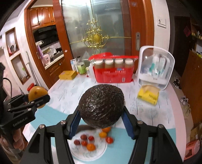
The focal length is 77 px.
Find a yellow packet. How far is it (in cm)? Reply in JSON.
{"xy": [148, 96], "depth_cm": 38.9}
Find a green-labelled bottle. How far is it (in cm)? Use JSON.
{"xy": [81, 69], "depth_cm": 69.5}
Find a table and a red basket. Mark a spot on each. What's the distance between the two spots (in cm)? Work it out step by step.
Table: at (70, 91), depth ≈ 59.5 cm
Red basket: at (113, 75), depth ≈ 54.2 cm
Difference across the image ≈ 35.7 cm
Depth difference = 59.5 − 54.2 = 5.3 cm
Straight-line distance = √(difference across the image² + depth difference²) = √(35.7² + 5.3²) = 36.1 cm
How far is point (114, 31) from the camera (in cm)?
51.1
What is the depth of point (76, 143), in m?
0.274
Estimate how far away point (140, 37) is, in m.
0.460
